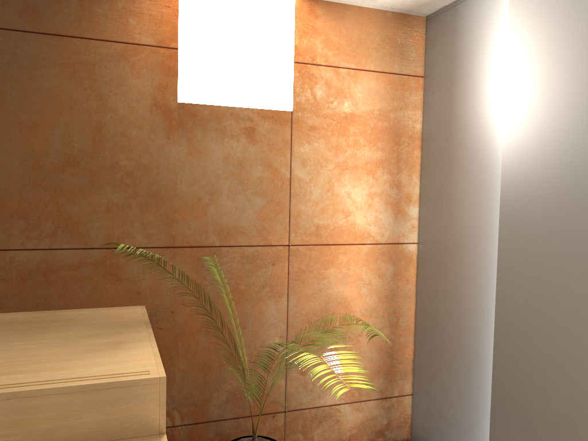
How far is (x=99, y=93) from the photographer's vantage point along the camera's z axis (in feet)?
7.78

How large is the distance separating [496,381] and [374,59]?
5.82 feet

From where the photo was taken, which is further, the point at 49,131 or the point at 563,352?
the point at 49,131

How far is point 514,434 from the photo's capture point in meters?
2.14

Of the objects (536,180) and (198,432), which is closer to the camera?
(536,180)

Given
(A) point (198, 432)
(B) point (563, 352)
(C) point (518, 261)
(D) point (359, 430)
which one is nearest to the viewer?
(B) point (563, 352)

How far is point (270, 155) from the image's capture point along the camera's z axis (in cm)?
267

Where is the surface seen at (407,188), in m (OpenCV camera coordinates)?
(0.66, -0.19, 2.97)

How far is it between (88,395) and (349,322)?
5.52 feet

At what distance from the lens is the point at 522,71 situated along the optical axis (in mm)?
2090

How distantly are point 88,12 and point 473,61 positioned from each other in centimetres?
186

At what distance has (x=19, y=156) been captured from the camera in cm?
228

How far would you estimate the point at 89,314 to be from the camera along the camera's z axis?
7.56 ft

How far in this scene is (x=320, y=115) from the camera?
9.05 ft

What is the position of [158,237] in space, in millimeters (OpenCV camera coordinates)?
(-665, 83, 2506)

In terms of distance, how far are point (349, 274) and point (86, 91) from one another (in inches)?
64.8

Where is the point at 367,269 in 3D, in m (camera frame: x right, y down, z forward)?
(0.42, 0.28, 2.91)

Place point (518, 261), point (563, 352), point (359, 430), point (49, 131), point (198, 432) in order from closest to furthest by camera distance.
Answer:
point (563, 352), point (518, 261), point (49, 131), point (198, 432), point (359, 430)

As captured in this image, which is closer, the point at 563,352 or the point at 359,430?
the point at 563,352

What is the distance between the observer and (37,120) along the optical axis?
229 centimetres

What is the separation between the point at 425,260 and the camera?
115 inches

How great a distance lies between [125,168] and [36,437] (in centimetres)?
131

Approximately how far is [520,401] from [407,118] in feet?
5.26
